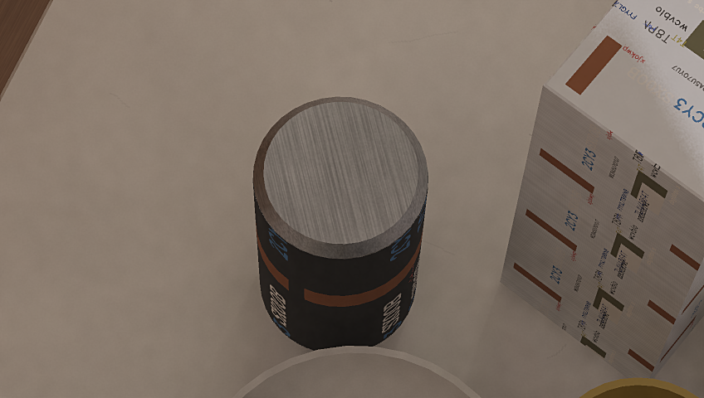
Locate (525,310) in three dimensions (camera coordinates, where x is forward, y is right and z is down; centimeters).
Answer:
(95.2, 7.4, 4.7)

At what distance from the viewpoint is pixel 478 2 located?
1007 millimetres

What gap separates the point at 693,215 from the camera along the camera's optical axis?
77.2 centimetres

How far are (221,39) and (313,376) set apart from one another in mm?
174

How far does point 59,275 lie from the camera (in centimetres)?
95.5

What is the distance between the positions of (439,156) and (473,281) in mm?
60

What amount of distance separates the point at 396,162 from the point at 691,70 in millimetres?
125

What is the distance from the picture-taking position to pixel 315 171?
33.15 inches

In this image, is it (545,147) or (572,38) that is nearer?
(545,147)

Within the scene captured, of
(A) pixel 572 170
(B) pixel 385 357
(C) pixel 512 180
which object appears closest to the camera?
(A) pixel 572 170

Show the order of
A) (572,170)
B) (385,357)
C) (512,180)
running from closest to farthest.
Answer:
(572,170), (385,357), (512,180)

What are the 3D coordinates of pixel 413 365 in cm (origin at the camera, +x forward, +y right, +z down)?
(89.9, 2.5, 6.7)

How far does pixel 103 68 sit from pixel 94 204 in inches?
2.55

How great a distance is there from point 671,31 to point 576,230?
104 mm

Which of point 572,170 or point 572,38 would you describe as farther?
point 572,38

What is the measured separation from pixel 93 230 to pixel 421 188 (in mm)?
183

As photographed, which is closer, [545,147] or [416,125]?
[545,147]

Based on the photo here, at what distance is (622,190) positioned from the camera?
79.6 centimetres

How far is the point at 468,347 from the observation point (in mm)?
945

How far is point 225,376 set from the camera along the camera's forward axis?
93.9 centimetres

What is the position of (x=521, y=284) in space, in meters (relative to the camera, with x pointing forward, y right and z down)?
(0.940, 0.071, 0.036)

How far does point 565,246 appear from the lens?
0.874m

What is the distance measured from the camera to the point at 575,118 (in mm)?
777
